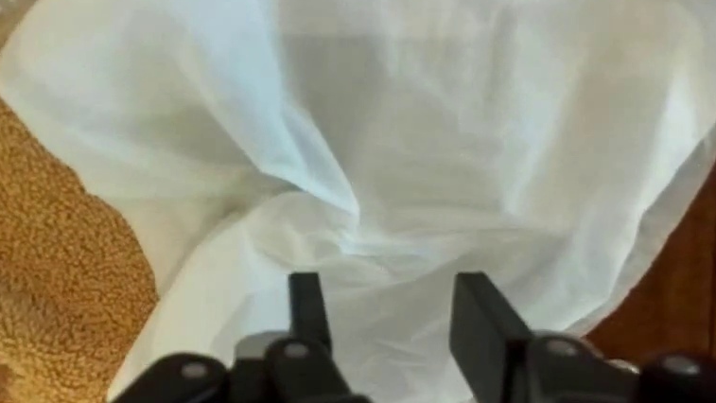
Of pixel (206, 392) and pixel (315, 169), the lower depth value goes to pixel (206, 392).
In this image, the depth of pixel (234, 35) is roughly 15.2 centimeters.
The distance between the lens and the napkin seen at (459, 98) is 18.2 centimeters.
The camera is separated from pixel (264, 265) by 18.4 centimeters.
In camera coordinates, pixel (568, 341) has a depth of 13.5 centimeters.
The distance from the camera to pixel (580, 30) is 18.3 centimeters.
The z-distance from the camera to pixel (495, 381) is 14.9 centimeters.
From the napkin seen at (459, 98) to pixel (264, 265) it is 6.6 centimeters.
